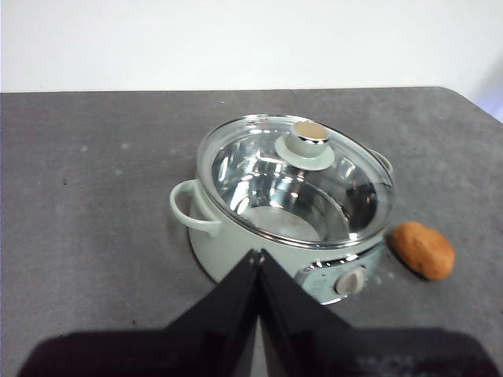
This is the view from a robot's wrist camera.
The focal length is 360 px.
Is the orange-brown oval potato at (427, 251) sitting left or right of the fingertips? right
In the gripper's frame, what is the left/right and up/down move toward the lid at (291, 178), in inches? right by 2.0 in, down by 3.9 in
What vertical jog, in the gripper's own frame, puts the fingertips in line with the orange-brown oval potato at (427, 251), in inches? down by 7.1 in
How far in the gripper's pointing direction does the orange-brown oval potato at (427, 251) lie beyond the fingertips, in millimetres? 313 mm
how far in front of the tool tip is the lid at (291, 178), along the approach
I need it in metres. 0.386 m
